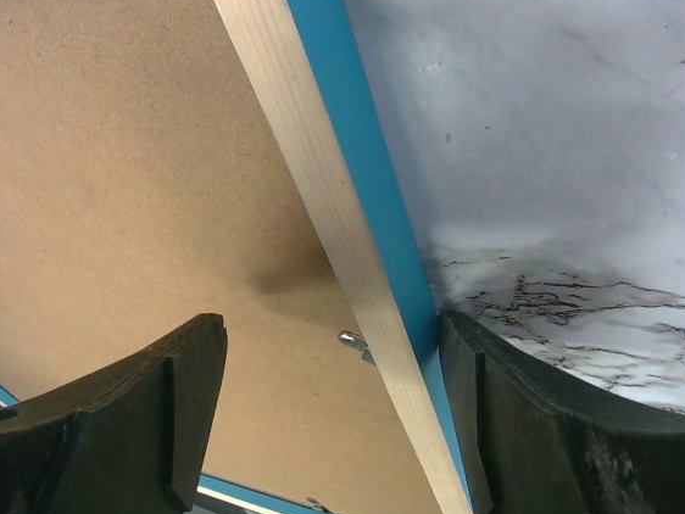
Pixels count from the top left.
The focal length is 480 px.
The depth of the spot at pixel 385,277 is 11.9 cm.
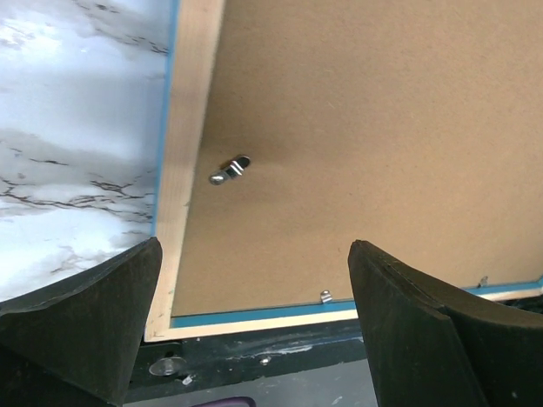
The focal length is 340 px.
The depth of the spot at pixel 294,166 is 18.1 cm.
